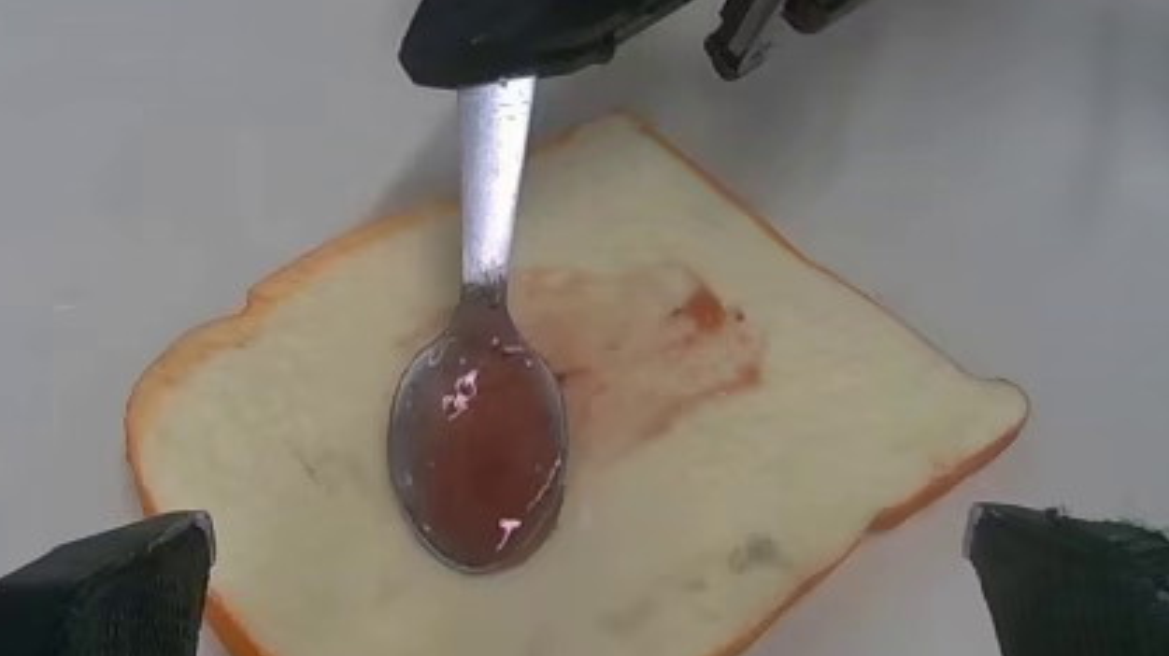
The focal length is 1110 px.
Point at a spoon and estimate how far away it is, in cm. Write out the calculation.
Position in the image: (480, 399)
Endpoints: (477, 88), (477, 573)
Apparent span = 573 - 88 = 485 px
Physical span ≈ 8.3 cm
Distance = focal length * physical span / apparent span = 1110 * 8.3 / 485 = 19.0 cm
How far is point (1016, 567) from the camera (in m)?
0.092
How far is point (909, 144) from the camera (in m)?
0.272
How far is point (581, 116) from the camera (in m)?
0.268
